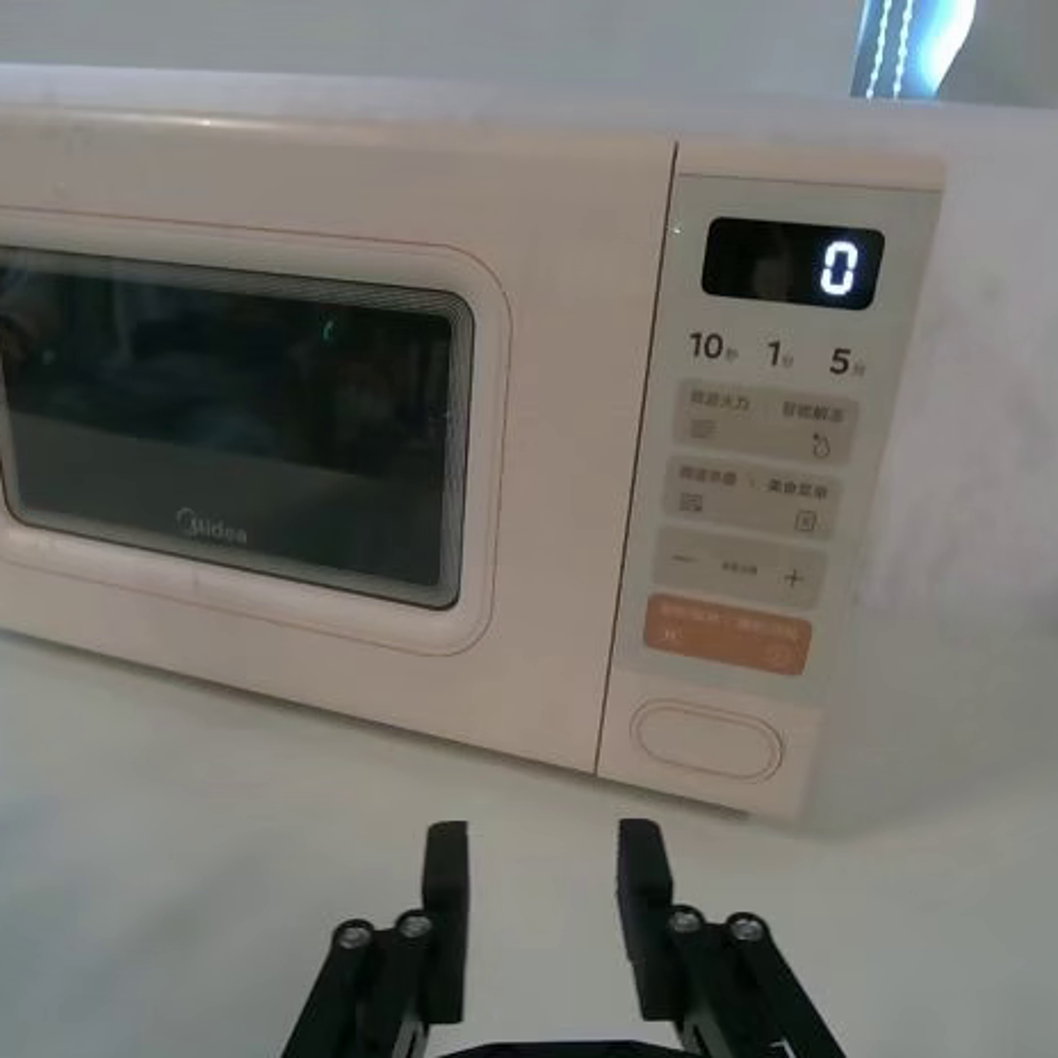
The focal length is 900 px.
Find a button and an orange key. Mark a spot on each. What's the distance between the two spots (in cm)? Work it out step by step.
Button: pixel (707, 739), depth ≈ 34.1 cm
Orange key: pixel (735, 632), depth ≈ 32.3 cm
Gap across the image ≈ 4.3 cm
Depth gap = 34.1 - 32.3 = 1.8 cm
Total distance = √(gap across the image² + depth gap²) = √(4.3² + 1.8²) = 4.7 cm
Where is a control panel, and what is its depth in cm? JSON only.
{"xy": [764, 489], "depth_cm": 30.2}
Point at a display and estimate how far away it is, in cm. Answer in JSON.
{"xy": [792, 261], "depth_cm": 27.5}
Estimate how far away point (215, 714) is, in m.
0.407
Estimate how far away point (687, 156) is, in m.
0.274
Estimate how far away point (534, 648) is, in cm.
35.2
